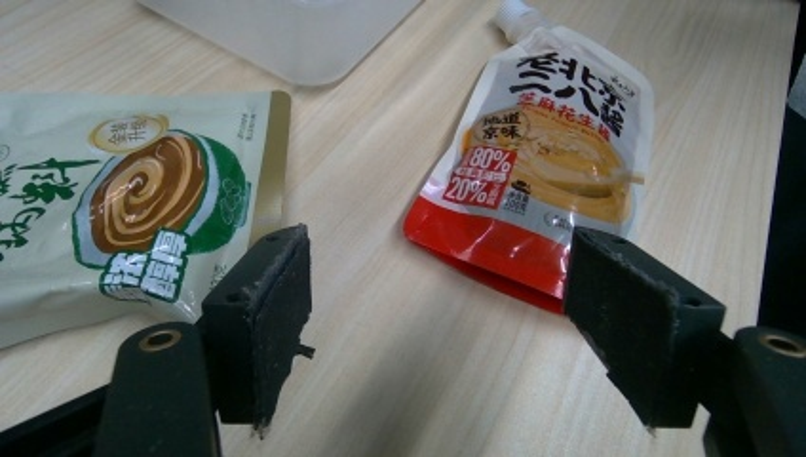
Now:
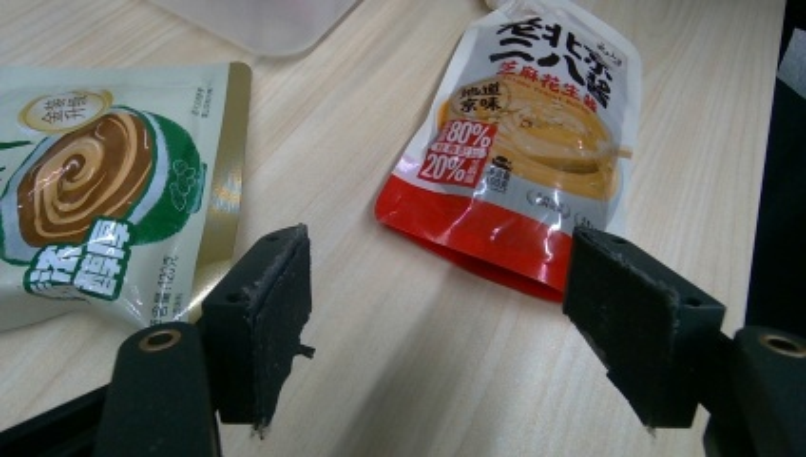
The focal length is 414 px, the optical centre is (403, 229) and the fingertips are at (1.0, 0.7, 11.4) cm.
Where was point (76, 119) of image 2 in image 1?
[138, 140]
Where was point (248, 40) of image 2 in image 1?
[286, 72]
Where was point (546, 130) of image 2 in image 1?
[562, 157]
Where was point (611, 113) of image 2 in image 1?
[623, 141]
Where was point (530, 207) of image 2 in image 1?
[548, 227]
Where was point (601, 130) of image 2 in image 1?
[614, 157]
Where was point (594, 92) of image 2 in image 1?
[607, 122]
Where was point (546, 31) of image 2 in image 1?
[563, 65]
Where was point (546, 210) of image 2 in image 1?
[562, 231]
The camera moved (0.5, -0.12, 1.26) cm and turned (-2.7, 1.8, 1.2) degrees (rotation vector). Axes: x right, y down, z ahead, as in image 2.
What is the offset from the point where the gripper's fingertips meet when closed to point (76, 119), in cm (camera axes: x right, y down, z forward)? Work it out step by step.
Same point in image 1: (138, 140)
Lens distortion: small
With the camera's turn undone = (138, 140) rotated by (2.7, -1.8, -1.2) degrees = (114, 123)
Disparity in x = 114 - 76 = 38 px
Pixels from centre = 114 - 403 = -289 px
Depth = (focal length * move right - pixels from centre * move ahead) / disparity = (414 * 0.5 - (-289) * 1.26) / 38 = (207 - (-364.14)) / 38 = 571.14 / 38 = 15.0 cm
Right of the camera ≈ -12.0 cm
Down from the camera ≈ -4.0 cm
From the fingertips = (right, down, depth) - fingertips = (-12.0, -4.0, 15.0) - (1.0, 0.7, 11.4) = (-13.0, -4.7, 3.6) cm
Would the fingertips close on that exact spot? no
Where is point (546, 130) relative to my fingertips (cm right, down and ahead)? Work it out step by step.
Same point in image 1: (562, 157)
Lens distortion: small
With the camera's turn undone = (562, 157) rotated by (2.7, -1.8, -1.2) degrees = (547, 134)
Disparity in y = 134 - 130 = 4 px, too small to triangulate
Depth ≈ 16.1 cm
Right of the camera = (x - centre x) * depth / focal length = (546 - 403) * 16.1 / 414 = 5.6 cm
Down from the camera = (y - centre y) * depth / focal length = (130 - 229) * 16.1 / 414 = -3.9 cm
From the fingertips = (right, down, depth) - fingertips = (5.6, -3.9, 16.1) - (1.0, 0.7, 11.4) = (4.6, -4.6, 4.7) cm
Would the fingertips close on that exact spot? no
